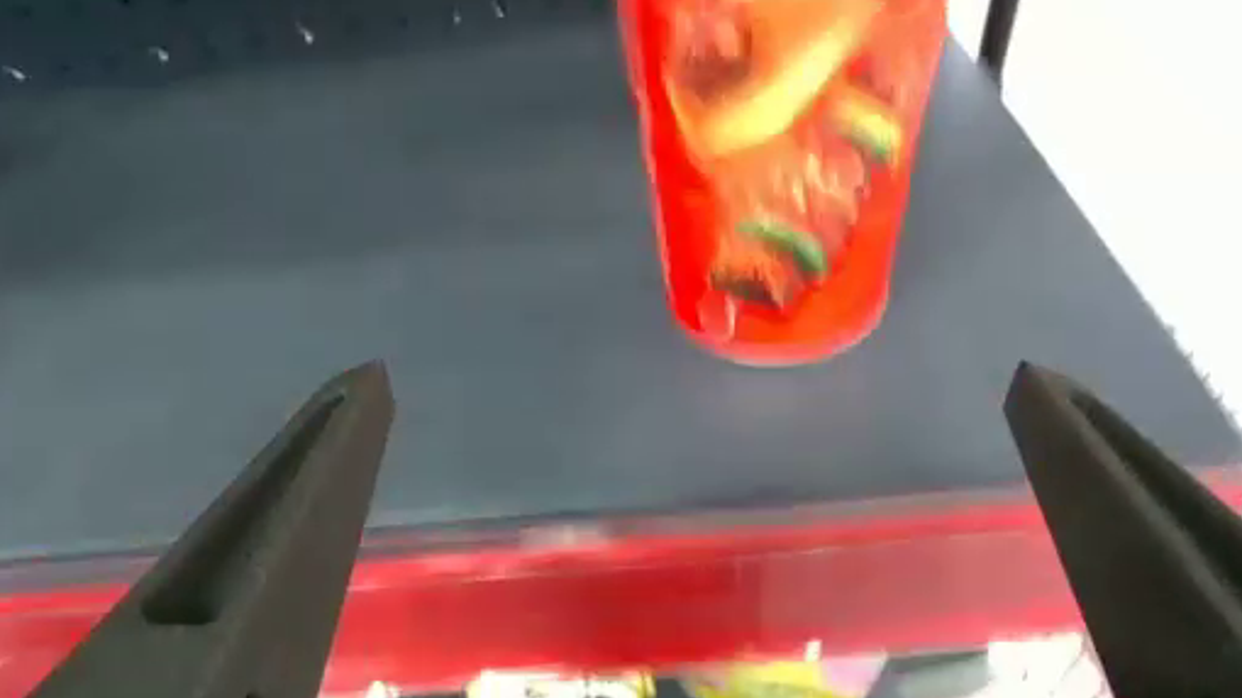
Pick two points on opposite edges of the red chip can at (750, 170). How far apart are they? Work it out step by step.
Actual size ≈ 6.3 cm
Edge pixels: (650, 170), (911, 170)
Size in pixels = 911 - 650 = 261 px
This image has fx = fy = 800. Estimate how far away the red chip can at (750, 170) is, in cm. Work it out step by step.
Depth = focal length × actual size / size in pixels = 800 × 6.3 / 261 = 19.3 cm
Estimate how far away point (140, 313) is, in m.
0.272
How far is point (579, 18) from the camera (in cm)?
38.5
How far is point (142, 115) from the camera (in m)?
0.370
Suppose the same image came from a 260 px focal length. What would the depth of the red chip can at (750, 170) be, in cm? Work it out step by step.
Depth = focal length × actual size / size in pixels = 260 × 6.3 / 261 = 6.3 cm
